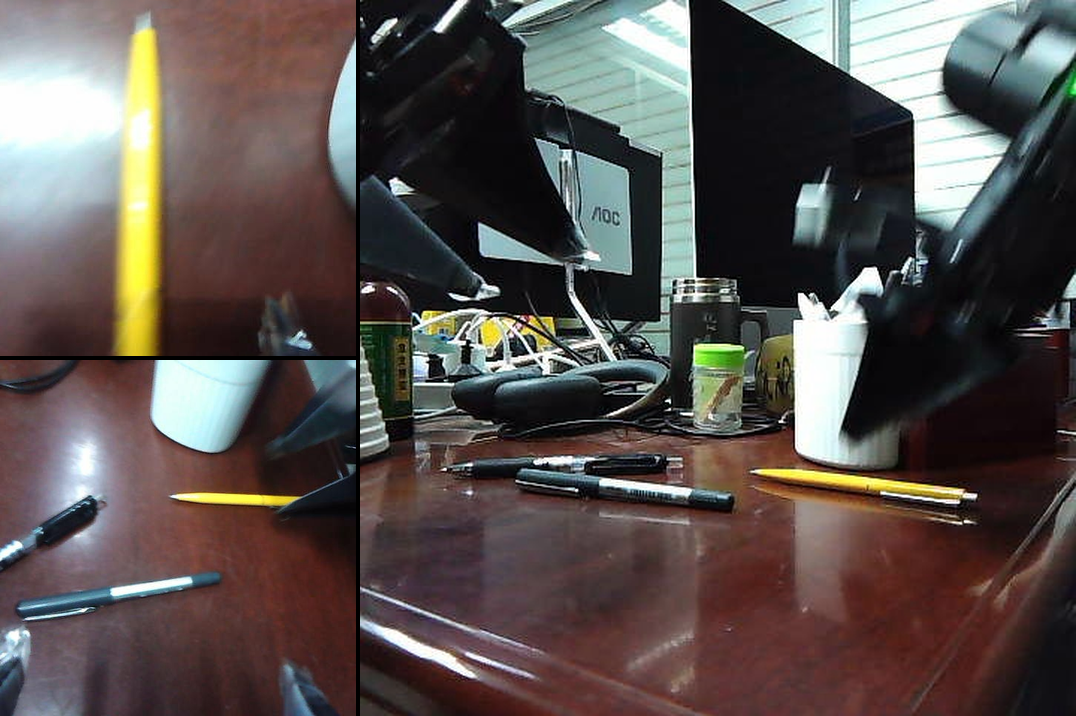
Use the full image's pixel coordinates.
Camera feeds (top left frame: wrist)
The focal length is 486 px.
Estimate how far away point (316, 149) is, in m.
0.143
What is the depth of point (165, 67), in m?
0.147
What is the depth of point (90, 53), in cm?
14.7
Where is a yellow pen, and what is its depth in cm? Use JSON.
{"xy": [139, 197], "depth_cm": 13.0}
